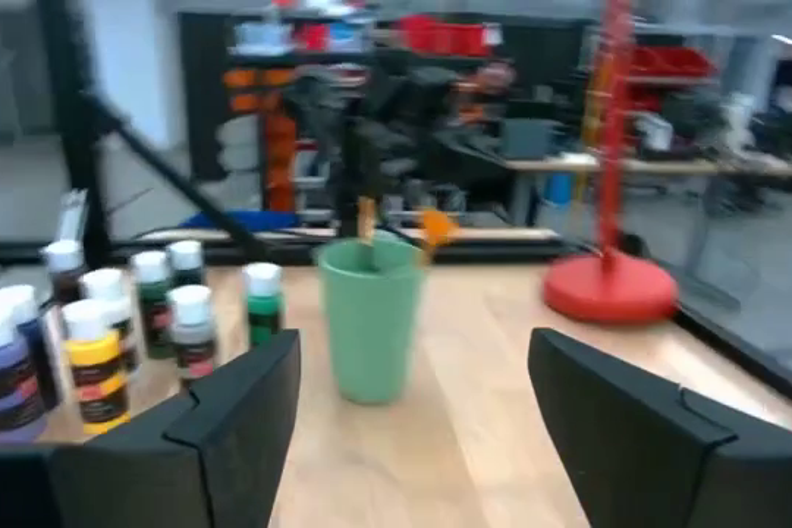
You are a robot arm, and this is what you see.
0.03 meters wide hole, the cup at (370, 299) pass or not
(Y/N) N
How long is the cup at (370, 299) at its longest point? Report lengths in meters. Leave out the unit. 0.127
